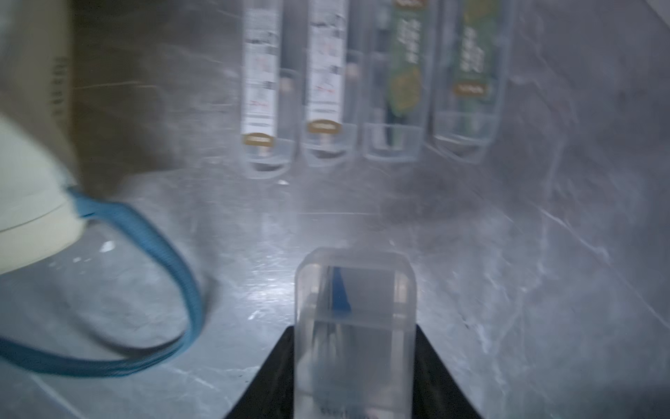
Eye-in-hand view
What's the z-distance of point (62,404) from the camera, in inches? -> Close to 9.6in.
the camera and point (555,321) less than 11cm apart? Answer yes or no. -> no
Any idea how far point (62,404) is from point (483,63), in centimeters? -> About 49.3cm, straight-line.
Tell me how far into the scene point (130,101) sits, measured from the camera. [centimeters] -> The depth is 20.3cm.
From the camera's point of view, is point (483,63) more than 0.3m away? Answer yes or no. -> no
